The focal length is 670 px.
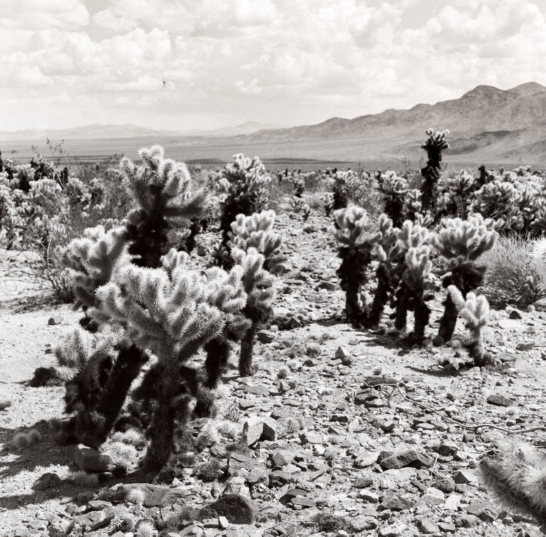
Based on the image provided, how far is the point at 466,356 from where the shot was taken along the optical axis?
23.2 ft

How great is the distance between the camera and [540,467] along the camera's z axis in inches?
95.0

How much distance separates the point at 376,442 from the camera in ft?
16.1

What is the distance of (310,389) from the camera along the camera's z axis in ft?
19.5

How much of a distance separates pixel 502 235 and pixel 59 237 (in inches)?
306

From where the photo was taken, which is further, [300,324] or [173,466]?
[300,324]

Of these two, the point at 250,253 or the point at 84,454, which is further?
the point at 250,253

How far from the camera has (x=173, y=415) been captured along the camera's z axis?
4.35m

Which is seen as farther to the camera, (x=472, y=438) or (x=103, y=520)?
(x=472, y=438)

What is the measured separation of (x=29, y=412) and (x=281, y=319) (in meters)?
3.41

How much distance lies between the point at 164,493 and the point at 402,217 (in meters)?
9.66

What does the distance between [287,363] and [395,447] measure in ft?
6.56

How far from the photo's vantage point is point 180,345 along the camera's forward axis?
173 inches

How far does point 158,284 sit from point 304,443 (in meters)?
1.68

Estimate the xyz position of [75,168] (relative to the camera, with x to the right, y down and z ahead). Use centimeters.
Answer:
(-900, -456, 3058)

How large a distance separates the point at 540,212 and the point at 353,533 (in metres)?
9.59

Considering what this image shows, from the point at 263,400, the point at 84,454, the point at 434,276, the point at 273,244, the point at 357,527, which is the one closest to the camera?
the point at 357,527

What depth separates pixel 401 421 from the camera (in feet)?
17.4

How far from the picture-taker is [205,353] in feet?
22.2

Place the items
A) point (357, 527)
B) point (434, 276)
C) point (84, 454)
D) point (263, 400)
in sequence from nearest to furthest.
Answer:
1. point (357, 527)
2. point (84, 454)
3. point (263, 400)
4. point (434, 276)

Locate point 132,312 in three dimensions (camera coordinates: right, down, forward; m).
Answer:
(-0.89, 0.28, 4.23)

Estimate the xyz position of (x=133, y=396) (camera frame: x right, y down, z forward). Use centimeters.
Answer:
(-91, 83, 434)

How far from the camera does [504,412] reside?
5441mm
